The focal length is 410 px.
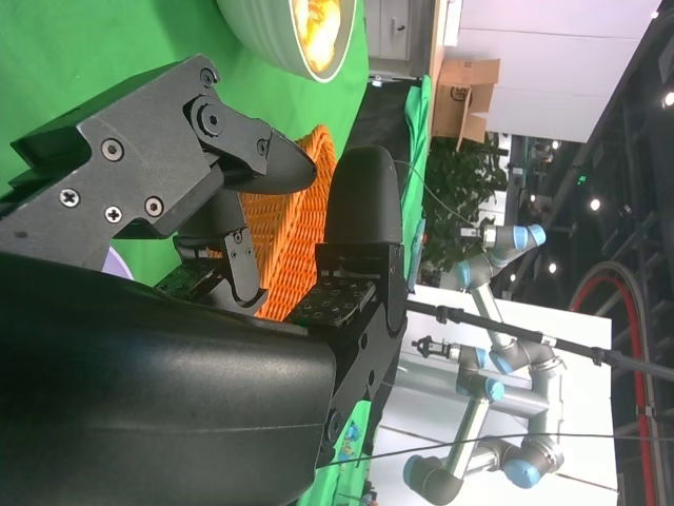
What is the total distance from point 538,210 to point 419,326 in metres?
4.61

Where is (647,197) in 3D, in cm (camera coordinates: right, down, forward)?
(360.6, -63.9, 479.1)

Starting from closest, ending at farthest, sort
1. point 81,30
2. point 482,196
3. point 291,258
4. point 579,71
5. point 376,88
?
point 81,30, point 291,258, point 376,88, point 579,71, point 482,196

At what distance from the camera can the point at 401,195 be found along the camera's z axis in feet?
3.93

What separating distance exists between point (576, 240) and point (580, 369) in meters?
4.53

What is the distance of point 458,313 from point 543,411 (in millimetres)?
1046

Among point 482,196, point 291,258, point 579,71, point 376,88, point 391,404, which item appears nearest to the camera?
point 291,258

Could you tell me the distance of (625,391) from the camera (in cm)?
458.6

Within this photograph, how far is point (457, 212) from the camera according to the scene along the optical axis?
5.10 m

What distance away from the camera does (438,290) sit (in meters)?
2.22

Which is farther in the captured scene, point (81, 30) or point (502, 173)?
point (502, 173)

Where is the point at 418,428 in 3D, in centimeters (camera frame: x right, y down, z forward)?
(37.2, 85.8, 198.2)

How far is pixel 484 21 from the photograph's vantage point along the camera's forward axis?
2.41 m

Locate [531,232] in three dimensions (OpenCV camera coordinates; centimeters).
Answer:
(62.7, -6.4, 135.3)

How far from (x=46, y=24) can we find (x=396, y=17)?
2.33 metres

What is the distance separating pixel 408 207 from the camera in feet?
4.36

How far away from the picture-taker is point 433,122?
2.65 metres

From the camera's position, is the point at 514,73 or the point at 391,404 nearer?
the point at 391,404

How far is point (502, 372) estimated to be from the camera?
1.79 meters

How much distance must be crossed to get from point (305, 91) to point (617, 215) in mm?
6291

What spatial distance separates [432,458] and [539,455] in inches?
16.65

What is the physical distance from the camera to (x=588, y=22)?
229.3 cm

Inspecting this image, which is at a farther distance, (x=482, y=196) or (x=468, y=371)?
(x=482, y=196)
